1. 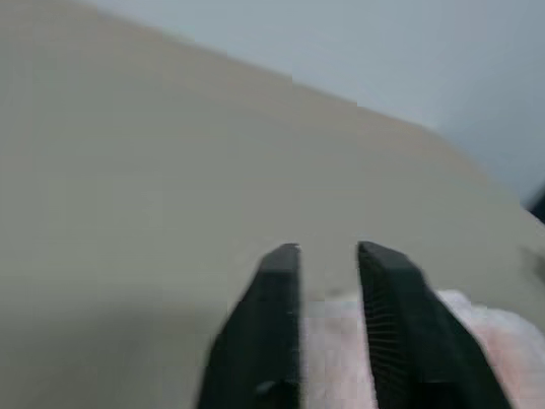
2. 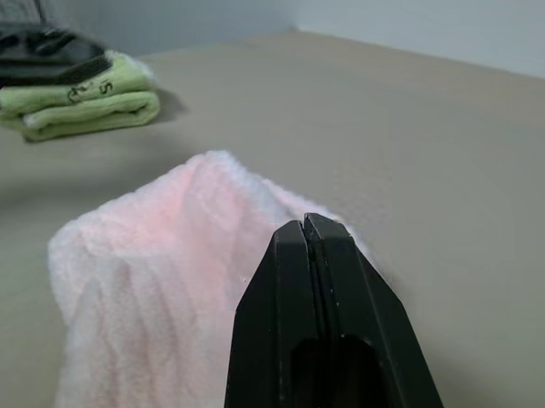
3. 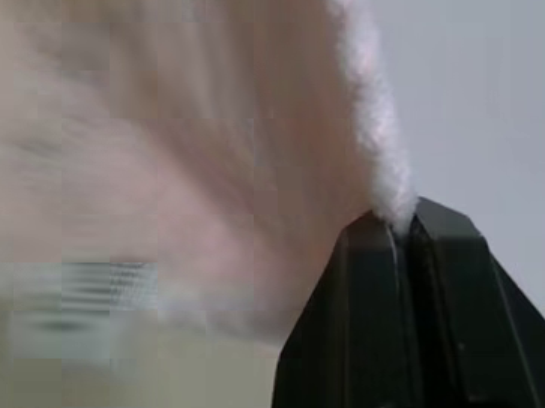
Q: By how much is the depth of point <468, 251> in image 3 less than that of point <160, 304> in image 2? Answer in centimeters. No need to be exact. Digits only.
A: 8
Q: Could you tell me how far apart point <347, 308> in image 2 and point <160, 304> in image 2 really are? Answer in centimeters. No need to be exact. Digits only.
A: 11
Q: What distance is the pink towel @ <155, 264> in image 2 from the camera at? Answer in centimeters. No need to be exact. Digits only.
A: 17
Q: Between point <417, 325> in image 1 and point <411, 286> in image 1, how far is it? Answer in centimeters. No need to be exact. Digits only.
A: 1
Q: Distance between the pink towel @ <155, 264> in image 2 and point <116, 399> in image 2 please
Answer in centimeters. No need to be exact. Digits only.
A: 6
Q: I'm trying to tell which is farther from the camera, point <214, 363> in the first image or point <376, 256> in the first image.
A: point <376, 256> in the first image
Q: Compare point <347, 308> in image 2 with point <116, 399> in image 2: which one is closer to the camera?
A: point <347, 308> in image 2
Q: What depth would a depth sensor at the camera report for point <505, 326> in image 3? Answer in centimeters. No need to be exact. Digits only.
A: 6
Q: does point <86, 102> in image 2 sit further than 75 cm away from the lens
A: no
